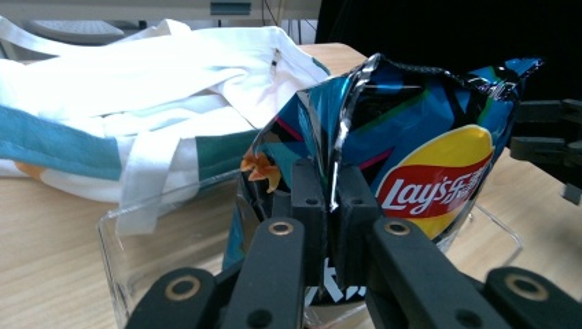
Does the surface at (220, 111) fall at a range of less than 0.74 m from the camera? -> yes
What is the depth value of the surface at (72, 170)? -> 0.188 m
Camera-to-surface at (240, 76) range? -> 0.390 m
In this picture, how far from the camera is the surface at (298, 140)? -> 0.128 m
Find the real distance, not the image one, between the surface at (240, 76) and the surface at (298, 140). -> 0.291 m
